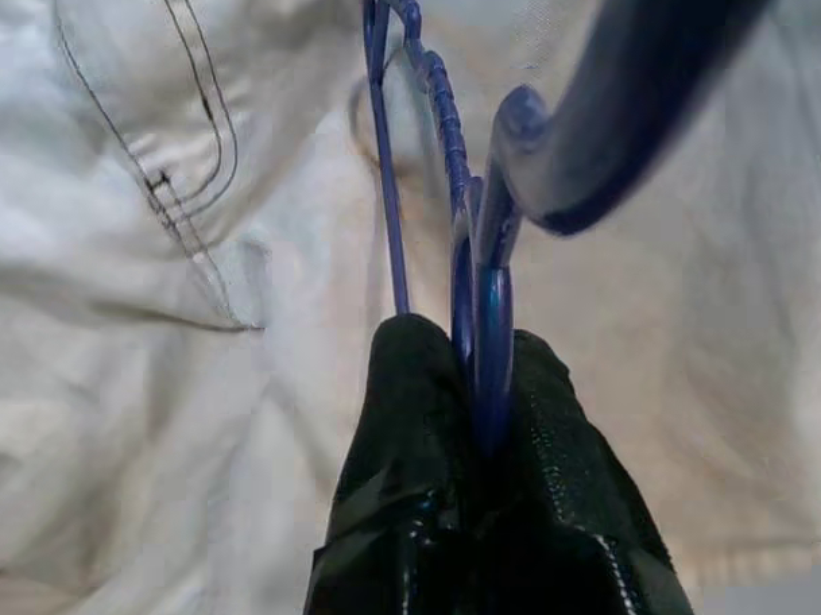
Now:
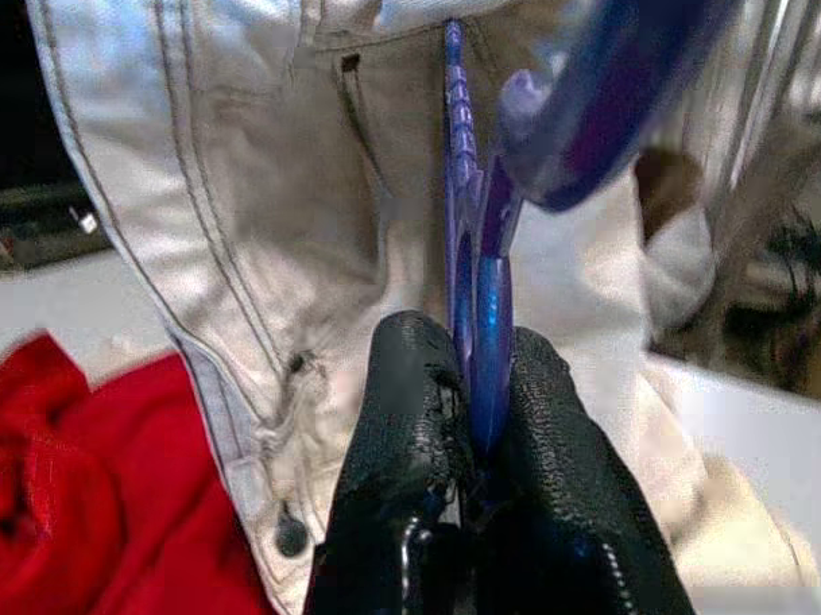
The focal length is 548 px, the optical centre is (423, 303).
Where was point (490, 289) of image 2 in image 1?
moved
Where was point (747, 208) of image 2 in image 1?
out of view
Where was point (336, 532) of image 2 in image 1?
on the gripper
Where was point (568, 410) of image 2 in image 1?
on the gripper
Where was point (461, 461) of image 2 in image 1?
on the gripper
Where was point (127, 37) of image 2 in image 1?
out of view
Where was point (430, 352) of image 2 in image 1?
on the gripper
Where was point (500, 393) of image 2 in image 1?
on the gripper
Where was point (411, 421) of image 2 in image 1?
on the gripper
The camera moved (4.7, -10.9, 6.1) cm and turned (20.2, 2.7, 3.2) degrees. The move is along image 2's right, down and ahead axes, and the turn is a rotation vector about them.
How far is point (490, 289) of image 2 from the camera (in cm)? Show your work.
Same point in image 1: it moved, so can't triangulate
Depth ~ 6.6 cm
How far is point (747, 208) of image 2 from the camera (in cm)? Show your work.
Same point in image 1: out of view, so can't triangulate
Depth ~ 102.7 cm
